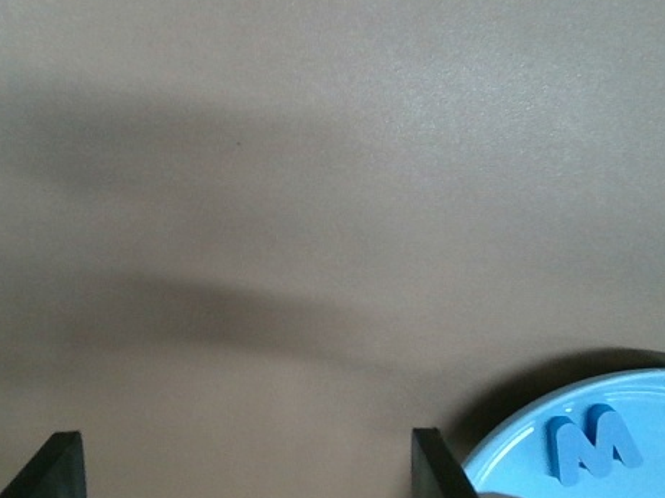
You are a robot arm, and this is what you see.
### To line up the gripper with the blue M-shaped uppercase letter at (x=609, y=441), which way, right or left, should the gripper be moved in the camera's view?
right

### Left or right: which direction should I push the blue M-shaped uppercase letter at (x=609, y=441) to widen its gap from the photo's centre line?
right

